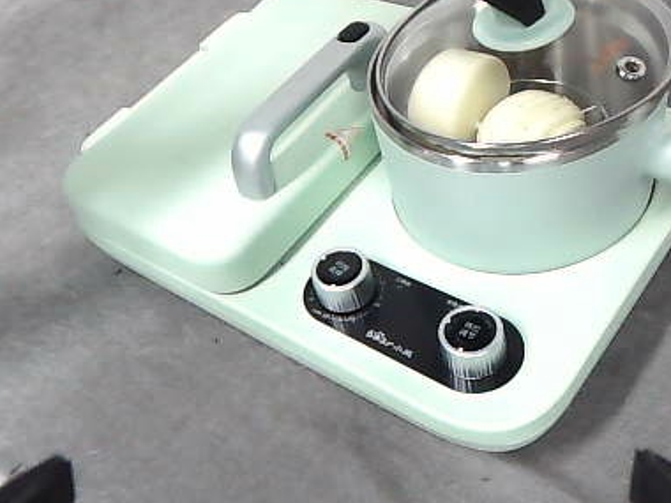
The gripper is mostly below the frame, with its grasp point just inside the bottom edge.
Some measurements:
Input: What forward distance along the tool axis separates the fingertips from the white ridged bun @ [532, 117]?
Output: 12.6 in
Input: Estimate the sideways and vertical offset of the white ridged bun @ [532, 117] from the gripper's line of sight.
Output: right 3.7 in, up 0.2 in
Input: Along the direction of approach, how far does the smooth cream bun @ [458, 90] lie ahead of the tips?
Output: 13.6 in
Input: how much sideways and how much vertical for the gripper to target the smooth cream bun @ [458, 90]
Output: right 2.3 in, up 0.6 in
